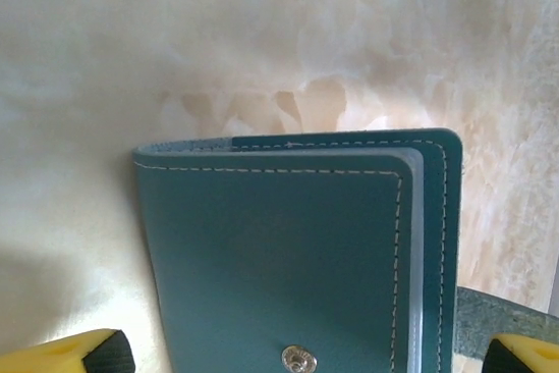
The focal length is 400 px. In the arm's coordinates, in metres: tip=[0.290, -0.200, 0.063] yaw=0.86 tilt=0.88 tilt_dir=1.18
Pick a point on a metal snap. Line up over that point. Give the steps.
Metal snap: at (299, 362)
Where the gripper would land: (303, 349)
Gap right in the picture: about 0.003 m
Gap up in the picture: about -0.007 m
Picture right, in the arm's axes = (cos(yaw), sin(yaw)) = (cos(0.86), sin(0.86)) = (0.652, 0.758)
Picture up, in the arm's axes = (-sin(yaw), cos(yaw)) = (-0.758, 0.652)
Move = gap right * picture right + gap up * picture up = 0.003 * (0.652, 0.758) + (-0.007) * (-0.758, 0.652) = (0.007, -0.002) m
Goal = tip + move = (0.290, -0.200) + (0.007, -0.002) = (0.297, -0.202) m
Distance to move = sqrt(0.007^2 + (-0.002)^2) = 0.007 m
Lined up to begin with (within 0.02 m)? 0.007 < 0.02, so yes
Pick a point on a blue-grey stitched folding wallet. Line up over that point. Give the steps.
Blue-grey stitched folding wallet: at (303, 250)
Where the gripper would land: (303, 349)
Gap right in the picture: about 0.000 m
Gap up in the picture: about 0.025 m
Picture right, in the arm's axes = (cos(yaw), sin(yaw)) = (cos(0.86), sin(0.86)) = (0.652, 0.758)
Picture up, in the arm's axes = (-sin(yaw), cos(yaw)) = (-0.758, 0.652)
Move = gap right * picture right + gap up * picture up = 0.000 * (0.652, 0.758) + 0.025 * (-0.758, 0.652) = (-0.019, 0.016) m
Goal = tip + move = (0.290, -0.200) + (-0.019, 0.016) = (0.271, -0.184) m
Distance to move = sqrt((-0.019)^2 + 0.016^2) = 0.025 m
Lined up to begin with (within 0.02 m)? 0.025 >= 0.02, so no
